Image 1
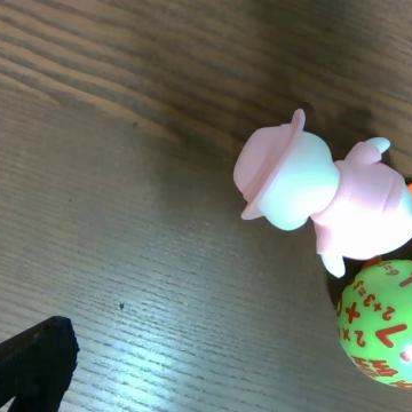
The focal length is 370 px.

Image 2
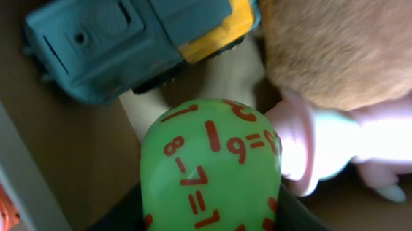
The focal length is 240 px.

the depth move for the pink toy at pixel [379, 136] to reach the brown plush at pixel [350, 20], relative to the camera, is closer
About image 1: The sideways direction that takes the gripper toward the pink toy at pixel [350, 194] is right.
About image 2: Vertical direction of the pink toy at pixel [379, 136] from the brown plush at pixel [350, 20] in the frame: down
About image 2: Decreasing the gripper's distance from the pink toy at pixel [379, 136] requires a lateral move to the right.
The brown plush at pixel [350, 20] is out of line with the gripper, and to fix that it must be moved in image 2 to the left.
